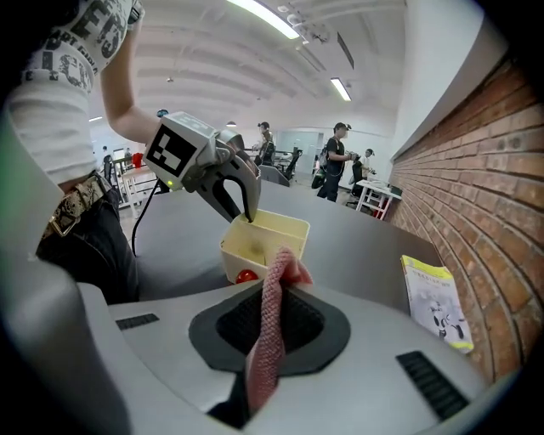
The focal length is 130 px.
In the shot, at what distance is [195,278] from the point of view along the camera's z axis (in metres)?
0.209

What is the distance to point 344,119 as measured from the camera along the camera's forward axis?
11.906 ft

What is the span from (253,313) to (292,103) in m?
6.506

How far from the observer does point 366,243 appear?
35.1 cm

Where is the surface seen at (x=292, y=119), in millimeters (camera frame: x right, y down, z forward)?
(813, -4095, 4664)

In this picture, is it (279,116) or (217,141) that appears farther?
(279,116)

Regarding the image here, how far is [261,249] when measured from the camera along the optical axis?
9.09 inches

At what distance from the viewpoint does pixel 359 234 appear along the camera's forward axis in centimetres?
39.5

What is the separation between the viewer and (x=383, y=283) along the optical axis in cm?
21.7

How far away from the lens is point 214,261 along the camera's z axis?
0.834 ft

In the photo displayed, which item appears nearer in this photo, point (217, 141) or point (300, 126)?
point (217, 141)

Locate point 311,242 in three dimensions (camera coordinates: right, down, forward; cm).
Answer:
(10.5, 7.4, 34.4)

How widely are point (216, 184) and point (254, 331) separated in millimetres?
194

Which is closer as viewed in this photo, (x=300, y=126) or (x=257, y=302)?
(x=257, y=302)

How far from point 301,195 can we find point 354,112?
16.781ft

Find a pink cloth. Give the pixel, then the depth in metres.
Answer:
(270, 327), 0.073 metres

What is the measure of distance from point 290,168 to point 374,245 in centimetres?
323.1

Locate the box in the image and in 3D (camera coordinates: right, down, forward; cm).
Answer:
[273,231], at (-0.1, 2.6, 21.2)

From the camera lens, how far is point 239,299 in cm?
6.6
